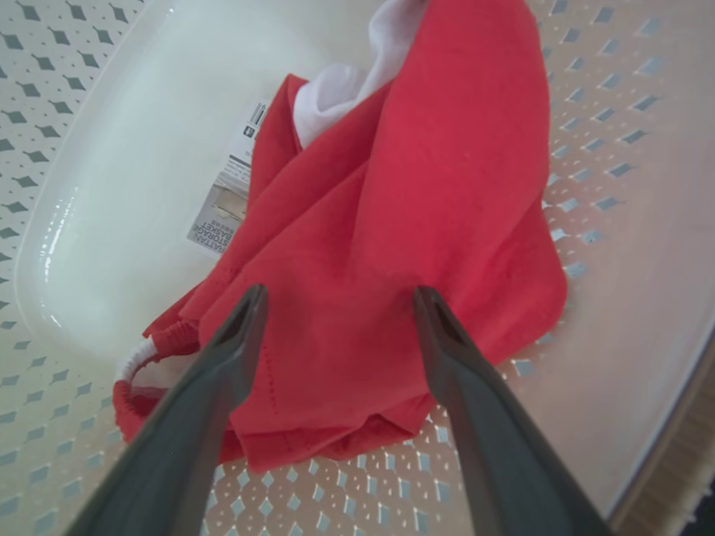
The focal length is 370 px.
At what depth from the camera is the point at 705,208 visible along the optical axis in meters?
0.11

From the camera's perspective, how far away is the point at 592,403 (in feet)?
0.35

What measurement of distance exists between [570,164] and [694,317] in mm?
77

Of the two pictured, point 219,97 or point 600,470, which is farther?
point 219,97

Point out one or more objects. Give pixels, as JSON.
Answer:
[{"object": "red clothing", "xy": [400, 224]}]

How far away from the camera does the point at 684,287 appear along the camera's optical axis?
0.10m

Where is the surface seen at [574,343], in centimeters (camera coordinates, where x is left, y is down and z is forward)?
(-7.1, 2.5, 12.0)

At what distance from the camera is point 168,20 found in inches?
6.61

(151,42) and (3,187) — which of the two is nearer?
(3,187)

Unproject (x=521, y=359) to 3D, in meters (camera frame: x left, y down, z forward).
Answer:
(-0.060, 0.034, 0.134)

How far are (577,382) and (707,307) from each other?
0.04m

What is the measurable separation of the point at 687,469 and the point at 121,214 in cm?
23.0

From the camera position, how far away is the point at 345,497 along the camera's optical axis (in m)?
0.15

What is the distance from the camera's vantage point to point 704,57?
116 millimetres

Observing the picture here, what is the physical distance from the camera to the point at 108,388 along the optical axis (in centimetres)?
16.0

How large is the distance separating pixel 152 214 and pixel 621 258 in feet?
0.66

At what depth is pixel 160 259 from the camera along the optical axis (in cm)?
18.2

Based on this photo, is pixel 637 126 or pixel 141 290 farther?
pixel 141 290
